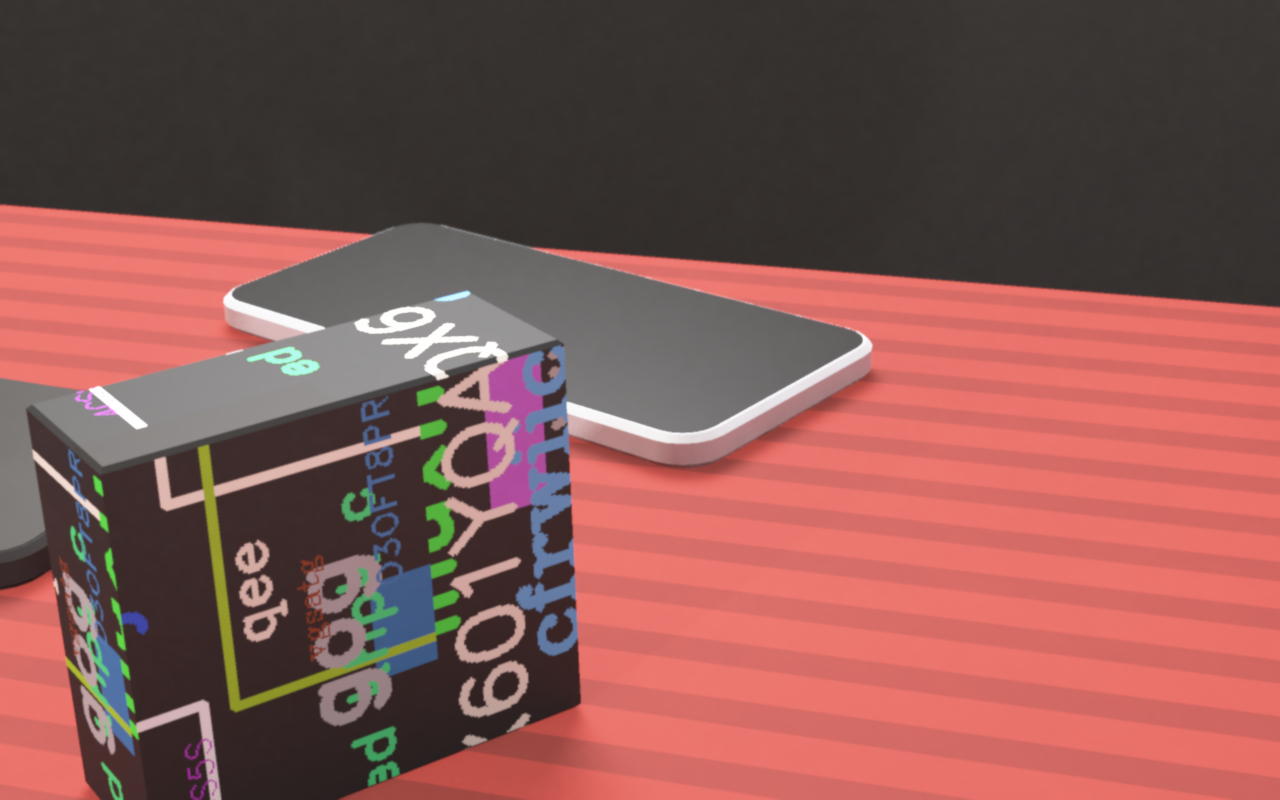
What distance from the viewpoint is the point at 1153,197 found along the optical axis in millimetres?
873

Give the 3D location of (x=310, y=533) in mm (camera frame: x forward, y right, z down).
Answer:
(321, -50, 20)

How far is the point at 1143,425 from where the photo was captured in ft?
1.526

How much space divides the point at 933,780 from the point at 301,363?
122mm

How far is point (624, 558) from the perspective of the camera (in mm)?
415

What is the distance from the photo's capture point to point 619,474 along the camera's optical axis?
1.477 ft

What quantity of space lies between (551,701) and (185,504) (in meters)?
0.082

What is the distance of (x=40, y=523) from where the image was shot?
0.418 metres

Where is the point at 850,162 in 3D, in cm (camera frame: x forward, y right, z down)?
(90.8, 9.1, -10.2)

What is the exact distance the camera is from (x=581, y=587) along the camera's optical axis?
0.404m

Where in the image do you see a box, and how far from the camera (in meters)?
(314, 556), 0.323 meters

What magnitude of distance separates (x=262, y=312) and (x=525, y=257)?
7.2 centimetres

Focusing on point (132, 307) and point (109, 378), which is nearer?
point (109, 378)

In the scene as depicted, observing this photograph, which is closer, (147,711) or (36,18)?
(147,711)

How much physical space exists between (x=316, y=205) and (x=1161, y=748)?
0.709 metres

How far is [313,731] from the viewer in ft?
1.092

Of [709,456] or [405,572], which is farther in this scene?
[709,456]

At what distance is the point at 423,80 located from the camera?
0.955 meters
